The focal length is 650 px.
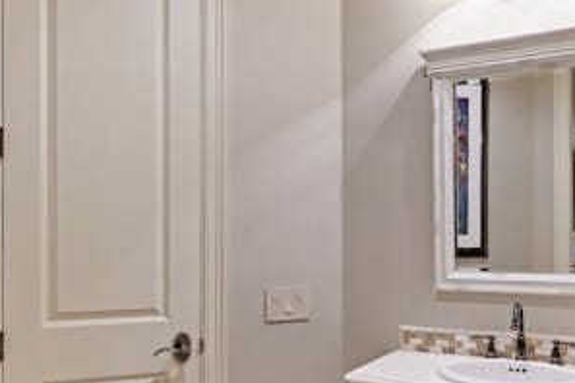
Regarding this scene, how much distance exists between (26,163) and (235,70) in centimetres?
79

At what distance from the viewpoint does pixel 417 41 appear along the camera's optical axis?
97.1 inches

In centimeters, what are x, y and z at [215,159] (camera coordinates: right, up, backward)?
(-25, 11, -237)

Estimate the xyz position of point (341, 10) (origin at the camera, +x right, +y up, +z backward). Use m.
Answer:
(0.22, 0.72, -2.64)

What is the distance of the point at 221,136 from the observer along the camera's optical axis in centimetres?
239

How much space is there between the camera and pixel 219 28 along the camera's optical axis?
2.42 meters

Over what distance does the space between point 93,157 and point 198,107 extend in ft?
1.33

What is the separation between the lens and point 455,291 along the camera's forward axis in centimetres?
231

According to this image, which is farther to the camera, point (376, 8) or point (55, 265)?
point (376, 8)

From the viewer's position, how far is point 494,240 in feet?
7.42

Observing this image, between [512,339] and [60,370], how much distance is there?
152 cm

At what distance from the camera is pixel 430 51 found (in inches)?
93.7

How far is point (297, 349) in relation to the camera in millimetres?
2441

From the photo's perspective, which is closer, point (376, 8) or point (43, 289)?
point (43, 289)

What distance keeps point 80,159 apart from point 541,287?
1604 millimetres

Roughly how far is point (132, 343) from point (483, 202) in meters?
1.32

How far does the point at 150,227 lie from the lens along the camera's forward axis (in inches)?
89.9

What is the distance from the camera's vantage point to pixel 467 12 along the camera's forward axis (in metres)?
2.36

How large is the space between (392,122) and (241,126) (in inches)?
22.7

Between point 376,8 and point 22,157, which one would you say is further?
point 376,8

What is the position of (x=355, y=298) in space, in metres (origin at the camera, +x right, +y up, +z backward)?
(0.27, -0.43, -2.52)
